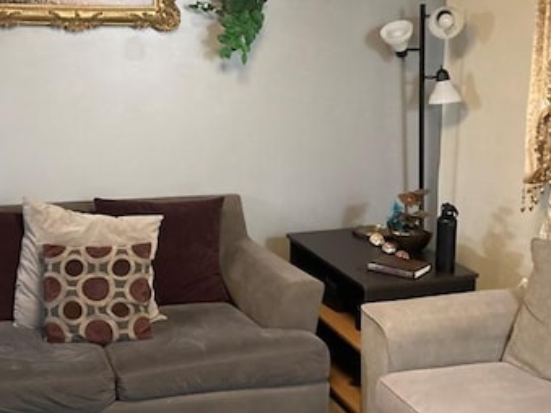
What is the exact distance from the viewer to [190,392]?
2.77 meters

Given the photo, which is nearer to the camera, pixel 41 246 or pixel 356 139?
pixel 41 246

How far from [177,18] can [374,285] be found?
1.45m

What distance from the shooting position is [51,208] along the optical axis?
312 cm

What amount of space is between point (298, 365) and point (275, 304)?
26cm

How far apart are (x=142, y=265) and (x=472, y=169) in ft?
5.69

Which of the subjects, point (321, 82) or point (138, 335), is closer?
point (138, 335)

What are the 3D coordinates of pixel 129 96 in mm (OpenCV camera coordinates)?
(-660, -495, 3541)

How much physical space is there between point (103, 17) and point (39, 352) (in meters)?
1.49

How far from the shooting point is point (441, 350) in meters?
2.87

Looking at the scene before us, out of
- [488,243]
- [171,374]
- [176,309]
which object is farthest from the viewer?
[488,243]

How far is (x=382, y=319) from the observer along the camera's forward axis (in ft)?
9.31

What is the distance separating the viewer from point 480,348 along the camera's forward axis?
9.59 feet

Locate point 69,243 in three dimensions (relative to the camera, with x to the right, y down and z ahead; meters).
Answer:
(-0.79, 0.14, 3.01)

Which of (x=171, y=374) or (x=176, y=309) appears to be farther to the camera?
(x=176, y=309)

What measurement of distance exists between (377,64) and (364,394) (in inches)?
66.1

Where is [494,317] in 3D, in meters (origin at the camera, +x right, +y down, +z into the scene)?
(0.76, 0.39, 2.94)

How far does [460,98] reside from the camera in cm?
380

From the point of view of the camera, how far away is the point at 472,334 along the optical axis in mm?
2904

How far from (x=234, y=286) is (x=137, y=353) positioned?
714 mm

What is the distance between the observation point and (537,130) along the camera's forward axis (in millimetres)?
3352

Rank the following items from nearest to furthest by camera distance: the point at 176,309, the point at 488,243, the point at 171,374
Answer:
1. the point at 171,374
2. the point at 176,309
3. the point at 488,243

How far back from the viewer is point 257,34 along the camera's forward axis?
3.67 metres
